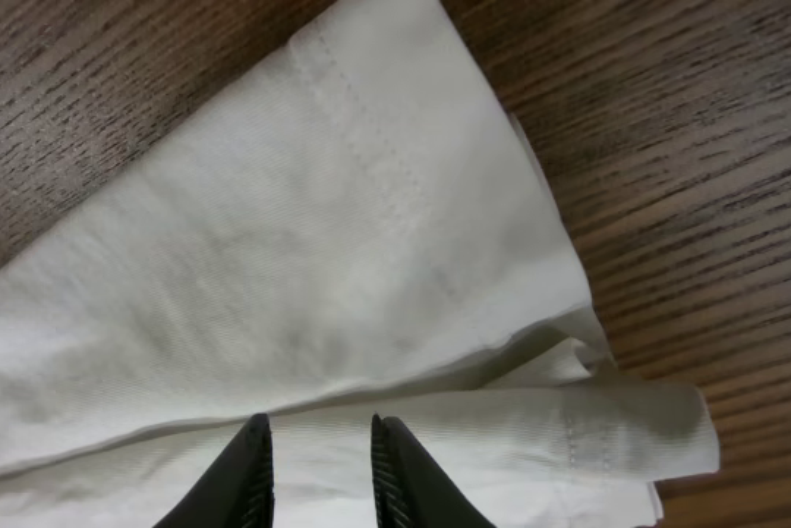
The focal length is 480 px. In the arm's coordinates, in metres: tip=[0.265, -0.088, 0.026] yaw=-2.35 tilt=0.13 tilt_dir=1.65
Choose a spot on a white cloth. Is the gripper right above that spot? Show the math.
White cloth: at (322, 250)
Going straight down, the gripper lands at: (343, 333)
Gap right in the picture ≈ -0.005 m
Gap up in the picture ≈ 0.023 m
Picture right, in the arm's axes = (cos(yaw), sin(yaw)) = (cos(-2.35), sin(-2.35)) = (-0.703, -0.711)
Picture up, in the arm's axes = (-sin(yaw), cos(yaw)) = (0.711, -0.703)
Move = gap right · picture right + gap up · picture up = -0.005 · (-0.703, -0.711) + 0.023 · (0.711, -0.703) = (0.020, -0.013) m
Target = tip + move = (0.265, -0.088) + (0.020, -0.013) = (0.285, -0.101) m
Distance to move = √(0.020² + (-0.013)²) = 0.024 m
Lined up (within 0.02 m)? 0.024 ≥ 0.02, so no
